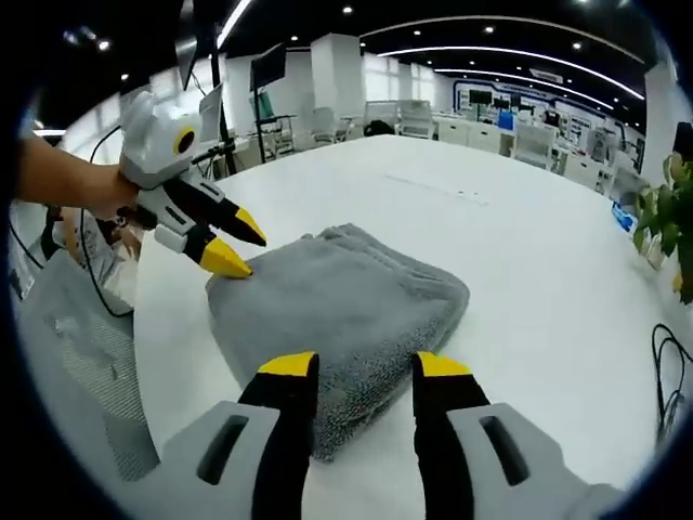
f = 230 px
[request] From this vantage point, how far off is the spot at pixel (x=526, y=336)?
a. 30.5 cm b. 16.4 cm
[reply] b
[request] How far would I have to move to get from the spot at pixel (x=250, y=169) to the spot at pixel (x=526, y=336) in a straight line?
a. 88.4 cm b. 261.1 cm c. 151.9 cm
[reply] a
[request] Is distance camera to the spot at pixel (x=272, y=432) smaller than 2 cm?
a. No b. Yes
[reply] a
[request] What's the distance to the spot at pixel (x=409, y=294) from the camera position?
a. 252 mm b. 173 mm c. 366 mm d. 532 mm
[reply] b
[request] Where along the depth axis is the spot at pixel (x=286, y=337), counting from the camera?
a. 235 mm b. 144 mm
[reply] b
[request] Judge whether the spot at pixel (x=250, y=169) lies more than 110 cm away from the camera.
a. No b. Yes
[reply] a
